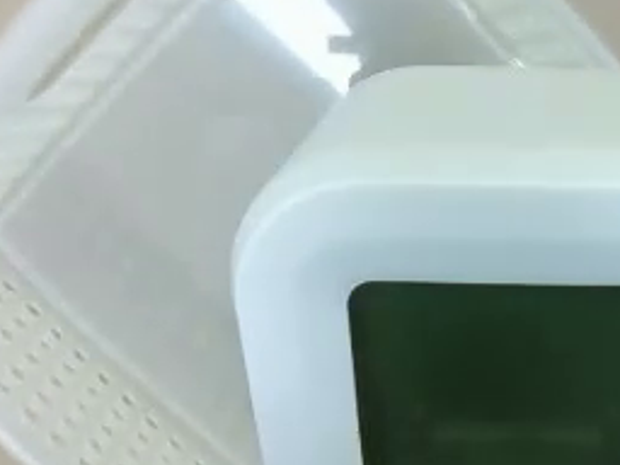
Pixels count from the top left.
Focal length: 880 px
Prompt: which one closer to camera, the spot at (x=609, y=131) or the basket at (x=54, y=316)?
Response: the spot at (x=609, y=131)

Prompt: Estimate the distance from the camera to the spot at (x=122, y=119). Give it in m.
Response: 0.319 meters

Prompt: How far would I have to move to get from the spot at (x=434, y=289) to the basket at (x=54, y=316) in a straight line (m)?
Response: 0.268 meters

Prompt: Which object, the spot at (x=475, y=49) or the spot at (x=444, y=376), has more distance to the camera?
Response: the spot at (x=475, y=49)

